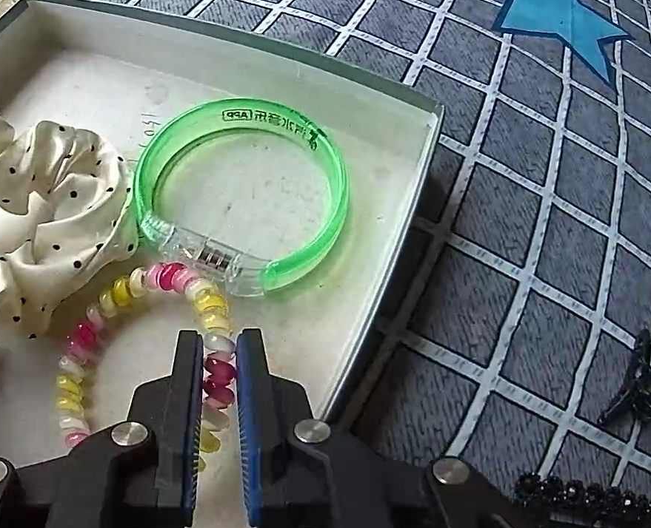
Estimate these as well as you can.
**Tell me which of pixel (455, 466) and pixel (426, 29) is more distant from the lens.**
pixel (426, 29)

**Which is the far one, pixel (242, 392) or pixel (579, 17)?**
pixel (579, 17)

**Tell me the distance from the viewpoint to pixel (269, 214).**
0.166 m

**What's the range from the camera to pixel (220, 6)?**
0.215 m

**What's the z-distance of pixel (466, 107) from the camera?**
0.200 m

